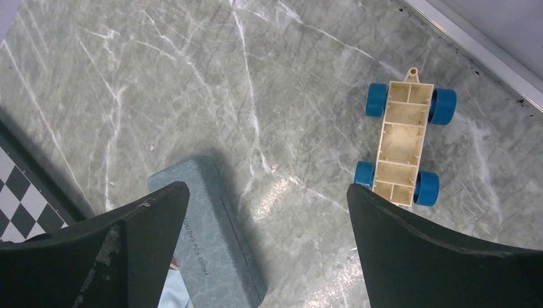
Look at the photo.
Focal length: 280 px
Please compare point (329,183) and point (31,149) and say which is nearer to the camera. -> Point (329,183)
Please compare point (422,27) and point (22,147) and say which is nearer to the camera. -> Point (422,27)
Tell me the distance between point (206,226) and point (31,149). In cm, please. Roughly is fine. Write numbers in words. -> Thirty centimetres
Any idea how far point (329,183) is from point (228,227) (cm)? Roughly is fine. Write numbers in words. -> Eleven centimetres
